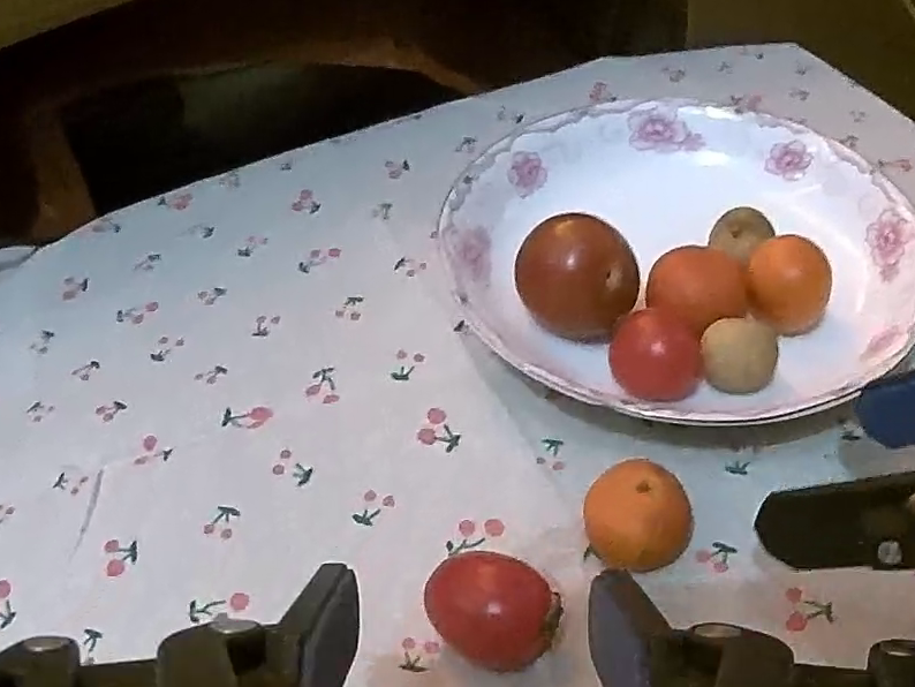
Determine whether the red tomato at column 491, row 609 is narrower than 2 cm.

no

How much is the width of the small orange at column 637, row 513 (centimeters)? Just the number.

3.1

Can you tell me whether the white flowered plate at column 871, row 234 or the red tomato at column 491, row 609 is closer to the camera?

red tomato

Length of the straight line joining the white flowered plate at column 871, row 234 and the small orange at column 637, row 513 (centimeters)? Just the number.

16.1

